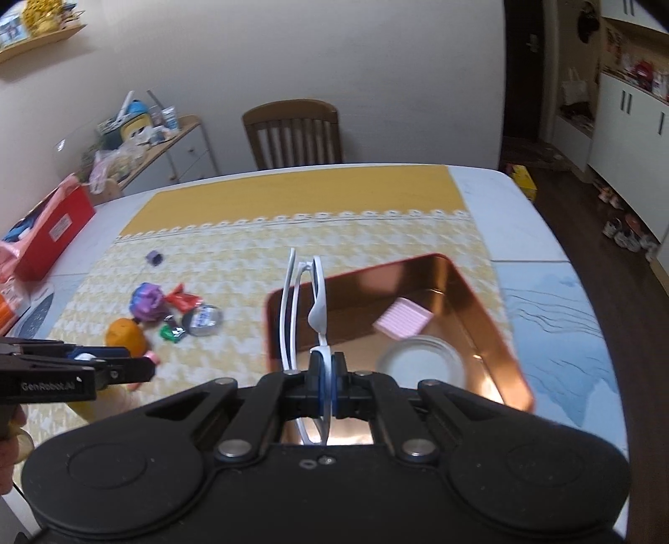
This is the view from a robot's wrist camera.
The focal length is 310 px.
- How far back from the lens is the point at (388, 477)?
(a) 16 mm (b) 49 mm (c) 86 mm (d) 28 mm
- (b)
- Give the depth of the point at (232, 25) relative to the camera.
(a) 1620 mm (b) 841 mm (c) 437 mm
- (b)
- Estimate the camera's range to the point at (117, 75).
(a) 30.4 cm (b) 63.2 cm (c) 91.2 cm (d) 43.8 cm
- (c)
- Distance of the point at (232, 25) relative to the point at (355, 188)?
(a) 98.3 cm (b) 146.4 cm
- (a)
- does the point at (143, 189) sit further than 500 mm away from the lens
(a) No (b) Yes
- (b)
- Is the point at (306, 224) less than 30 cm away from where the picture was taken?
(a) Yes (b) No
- (b)
